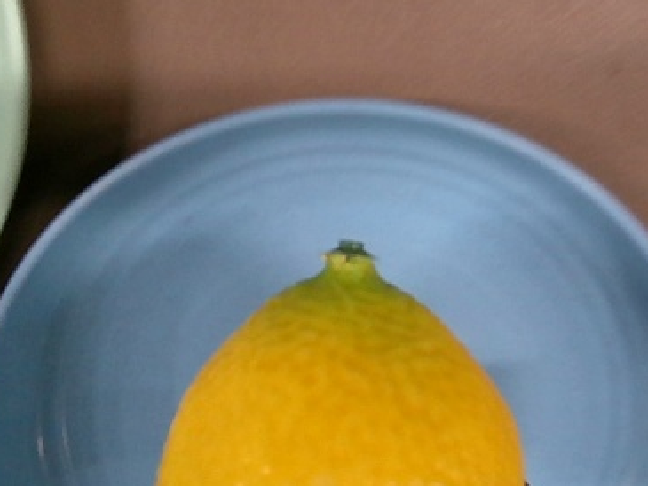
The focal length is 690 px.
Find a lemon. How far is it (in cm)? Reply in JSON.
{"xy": [341, 483], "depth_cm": 8.6}
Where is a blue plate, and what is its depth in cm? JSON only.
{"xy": [531, 261], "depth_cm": 18.2}
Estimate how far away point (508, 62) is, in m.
0.18
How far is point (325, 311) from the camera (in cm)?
10.4
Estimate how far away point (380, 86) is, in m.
0.18
